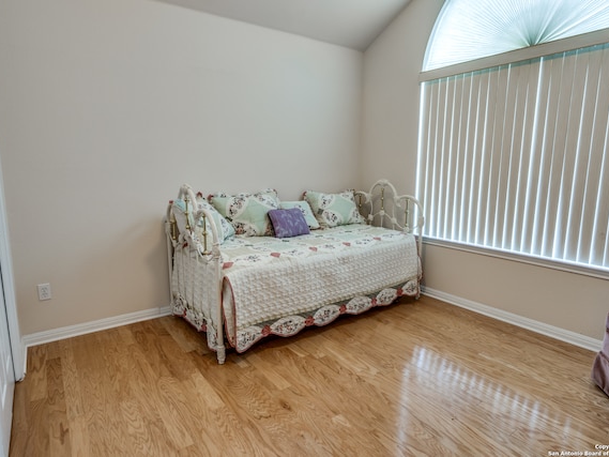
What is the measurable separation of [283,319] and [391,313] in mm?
1066

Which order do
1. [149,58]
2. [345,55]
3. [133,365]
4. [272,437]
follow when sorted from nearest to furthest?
[272,437], [133,365], [149,58], [345,55]

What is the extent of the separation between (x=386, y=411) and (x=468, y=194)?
2.01 meters

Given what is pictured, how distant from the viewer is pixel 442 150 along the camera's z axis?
322cm

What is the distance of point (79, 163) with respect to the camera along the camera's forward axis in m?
2.45

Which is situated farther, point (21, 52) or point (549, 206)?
point (549, 206)

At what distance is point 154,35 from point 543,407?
3.29 metres

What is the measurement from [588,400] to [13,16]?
12.6 feet

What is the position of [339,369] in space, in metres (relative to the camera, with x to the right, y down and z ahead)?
(0.21, 0.83, 2.15)

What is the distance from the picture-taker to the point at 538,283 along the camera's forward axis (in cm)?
268

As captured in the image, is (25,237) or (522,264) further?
(522,264)

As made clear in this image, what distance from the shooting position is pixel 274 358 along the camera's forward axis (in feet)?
7.47

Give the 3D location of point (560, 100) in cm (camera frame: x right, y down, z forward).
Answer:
(172, -86, 250)

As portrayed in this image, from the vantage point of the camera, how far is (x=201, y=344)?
244 centimetres

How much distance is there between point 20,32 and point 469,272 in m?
3.58

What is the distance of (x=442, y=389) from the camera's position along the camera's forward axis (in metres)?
1.97

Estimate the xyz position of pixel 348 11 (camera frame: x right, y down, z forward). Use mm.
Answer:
(381, -1893, 3199)

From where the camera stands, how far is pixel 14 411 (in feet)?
5.71

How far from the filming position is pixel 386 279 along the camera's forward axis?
2970 mm

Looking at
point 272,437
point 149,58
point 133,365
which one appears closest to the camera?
point 272,437

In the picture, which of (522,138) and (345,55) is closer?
(522,138)

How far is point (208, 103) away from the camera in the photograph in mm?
2904

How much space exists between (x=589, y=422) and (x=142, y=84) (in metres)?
3.27
